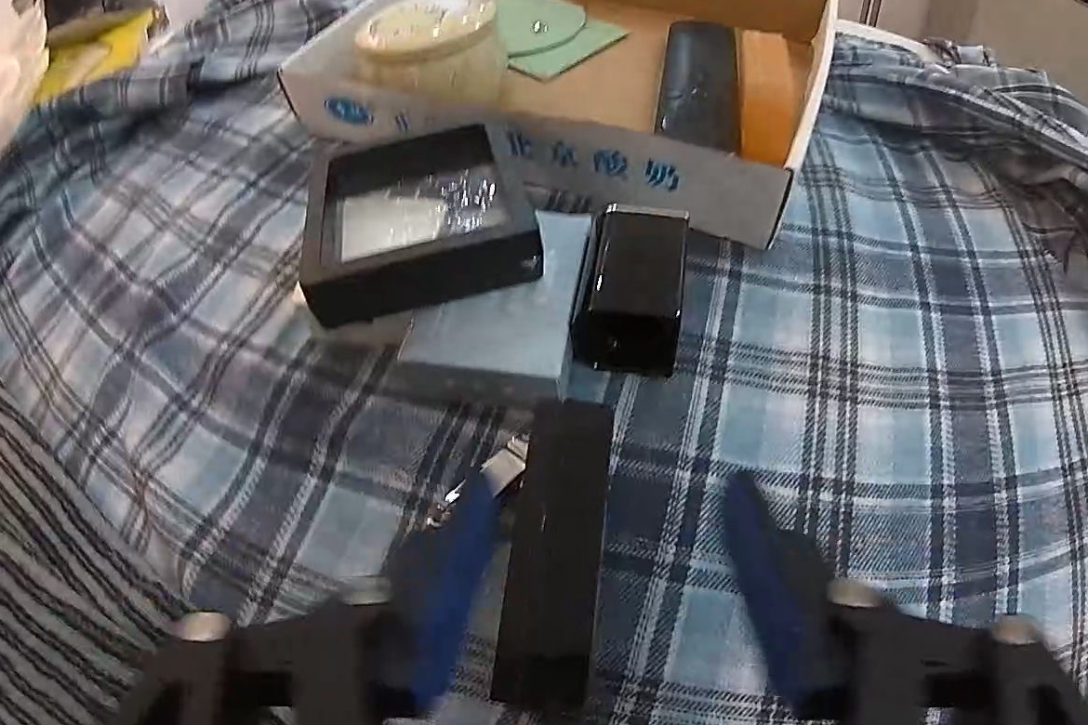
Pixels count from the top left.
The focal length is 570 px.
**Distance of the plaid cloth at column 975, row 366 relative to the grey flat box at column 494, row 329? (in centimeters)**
About 16.4 cm.

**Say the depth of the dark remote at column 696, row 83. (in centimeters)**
About 24.3 cm.

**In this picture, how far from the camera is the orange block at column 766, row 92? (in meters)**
About 0.201 m.

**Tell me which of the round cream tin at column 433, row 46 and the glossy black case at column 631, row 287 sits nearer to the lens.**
The glossy black case.

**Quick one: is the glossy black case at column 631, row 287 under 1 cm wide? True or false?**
False.

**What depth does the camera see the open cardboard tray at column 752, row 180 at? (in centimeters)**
About 18.0 cm.

